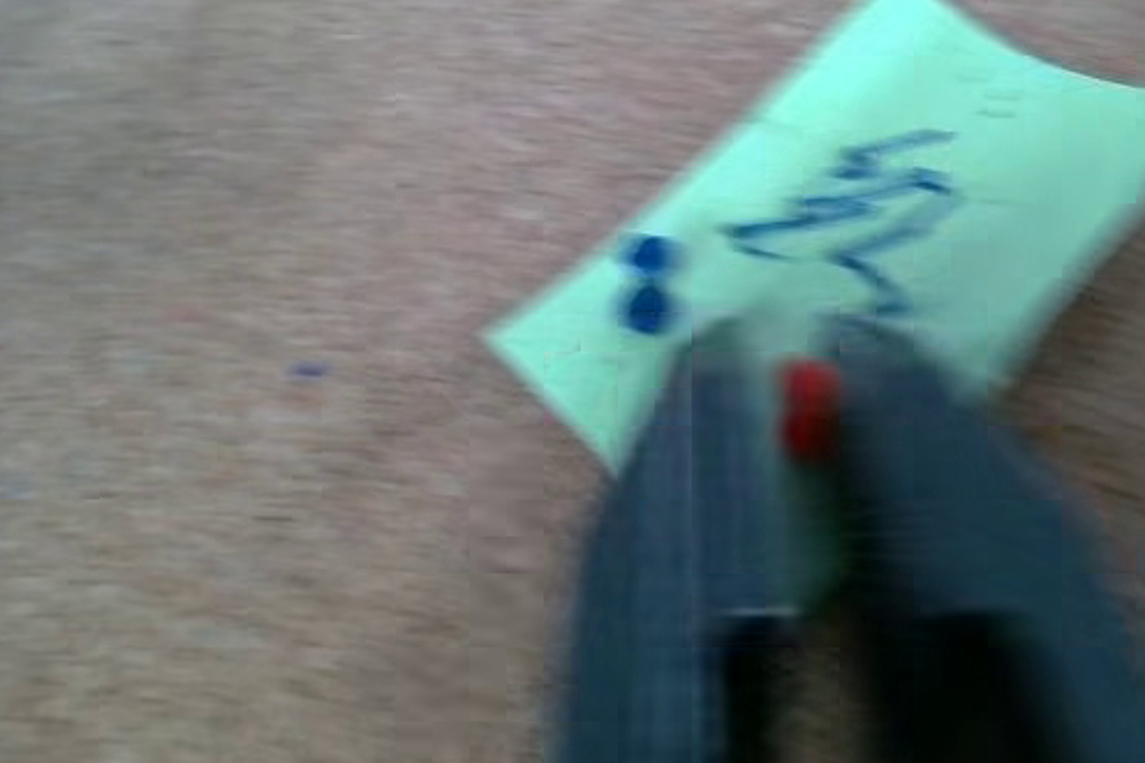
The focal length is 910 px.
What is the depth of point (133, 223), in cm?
14.6
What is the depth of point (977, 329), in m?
0.10
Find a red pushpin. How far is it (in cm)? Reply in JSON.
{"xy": [810, 410], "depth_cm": 9.0}
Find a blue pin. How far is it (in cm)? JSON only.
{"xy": [648, 285], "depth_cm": 11.6}
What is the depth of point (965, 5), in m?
0.13
